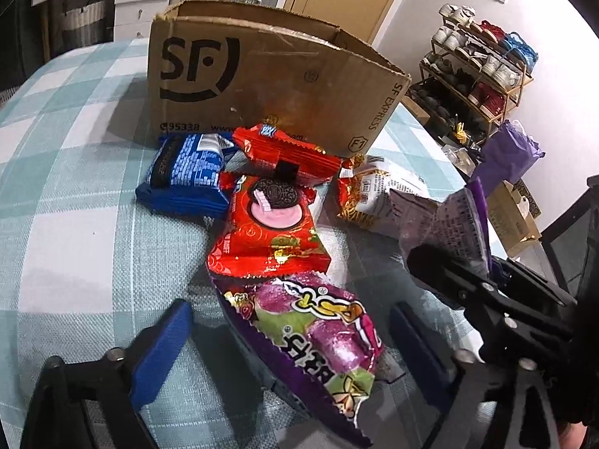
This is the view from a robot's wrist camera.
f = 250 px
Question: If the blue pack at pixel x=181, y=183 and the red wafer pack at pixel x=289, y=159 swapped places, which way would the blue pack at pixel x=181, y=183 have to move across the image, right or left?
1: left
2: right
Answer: 2

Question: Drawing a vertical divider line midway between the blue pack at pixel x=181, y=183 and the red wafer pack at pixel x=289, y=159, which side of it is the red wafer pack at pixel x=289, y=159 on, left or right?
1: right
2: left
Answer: 1

